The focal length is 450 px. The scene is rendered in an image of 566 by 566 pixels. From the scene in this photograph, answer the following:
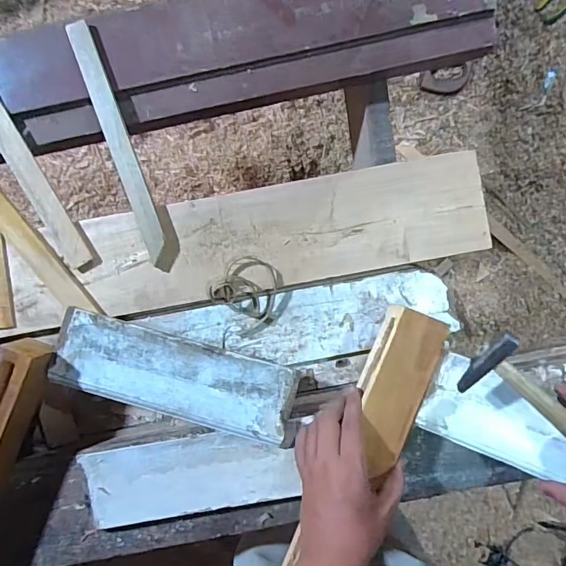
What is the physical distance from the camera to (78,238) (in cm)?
50.9

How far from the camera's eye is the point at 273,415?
0.488 meters

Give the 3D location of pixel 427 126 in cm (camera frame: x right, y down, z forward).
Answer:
(34.5, -37.4, 106.5)

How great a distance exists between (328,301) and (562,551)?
3.365 ft

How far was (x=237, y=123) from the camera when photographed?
1010mm

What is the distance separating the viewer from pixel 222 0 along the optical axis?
499 mm

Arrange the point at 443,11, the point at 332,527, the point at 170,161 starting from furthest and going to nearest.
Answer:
the point at 170,161 → the point at 443,11 → the point at 332,527

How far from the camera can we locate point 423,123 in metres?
1.066

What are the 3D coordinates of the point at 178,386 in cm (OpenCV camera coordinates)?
(-11.6, 11.4, 49.2)

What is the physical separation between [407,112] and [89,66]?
0.792 metres

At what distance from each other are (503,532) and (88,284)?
1090 mm

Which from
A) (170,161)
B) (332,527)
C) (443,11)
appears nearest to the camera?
(332,527)

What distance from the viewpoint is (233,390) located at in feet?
1.609

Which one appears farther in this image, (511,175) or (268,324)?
(511,175)

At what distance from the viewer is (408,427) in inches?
18.55

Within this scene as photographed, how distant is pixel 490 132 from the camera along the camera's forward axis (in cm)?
105.3

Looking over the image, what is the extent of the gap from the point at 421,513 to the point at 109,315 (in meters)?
0.912

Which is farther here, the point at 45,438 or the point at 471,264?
the point at 471,264

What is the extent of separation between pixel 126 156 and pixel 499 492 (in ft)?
3.637

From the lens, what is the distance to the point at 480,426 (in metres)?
0.460

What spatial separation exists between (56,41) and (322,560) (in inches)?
24.50

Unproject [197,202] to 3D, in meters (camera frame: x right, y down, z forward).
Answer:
(-0.100, -0.093, 0.518)

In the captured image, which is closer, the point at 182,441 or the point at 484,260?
the point at 182,441
